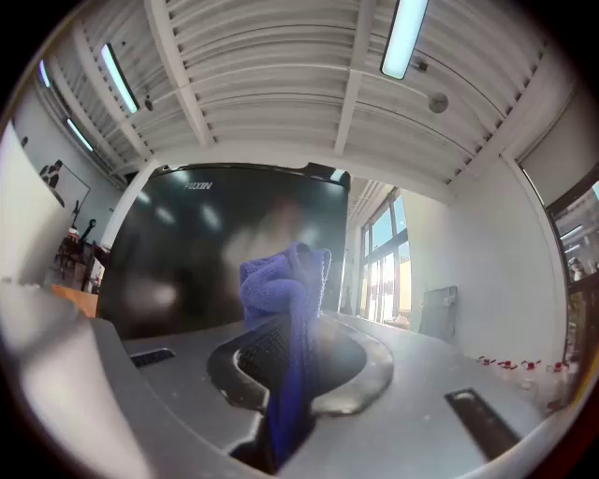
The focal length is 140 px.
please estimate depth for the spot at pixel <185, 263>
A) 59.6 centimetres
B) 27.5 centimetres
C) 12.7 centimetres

C

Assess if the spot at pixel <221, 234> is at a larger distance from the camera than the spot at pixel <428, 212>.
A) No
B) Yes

A

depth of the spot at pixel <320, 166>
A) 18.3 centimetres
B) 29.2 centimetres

A

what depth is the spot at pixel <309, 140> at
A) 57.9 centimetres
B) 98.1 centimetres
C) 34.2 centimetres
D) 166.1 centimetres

D

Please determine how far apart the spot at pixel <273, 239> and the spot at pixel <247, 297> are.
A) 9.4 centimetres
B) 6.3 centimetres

B

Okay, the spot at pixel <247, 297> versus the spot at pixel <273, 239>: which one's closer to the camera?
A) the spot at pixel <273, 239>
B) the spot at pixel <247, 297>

B

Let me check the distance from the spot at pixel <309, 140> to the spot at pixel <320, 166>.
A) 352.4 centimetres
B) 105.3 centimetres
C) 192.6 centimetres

C

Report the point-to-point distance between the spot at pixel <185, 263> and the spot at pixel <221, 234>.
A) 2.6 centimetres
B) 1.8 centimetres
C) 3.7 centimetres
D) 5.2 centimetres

D

